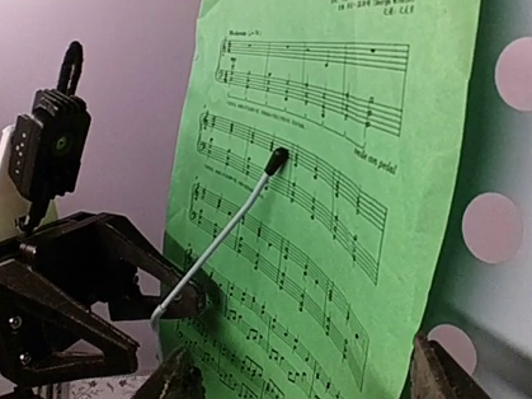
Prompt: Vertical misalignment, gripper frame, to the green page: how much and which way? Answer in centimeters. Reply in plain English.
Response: I'd say 6.0 cm up.

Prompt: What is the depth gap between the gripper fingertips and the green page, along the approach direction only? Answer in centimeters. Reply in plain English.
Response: About 9.0 cm, forward only.

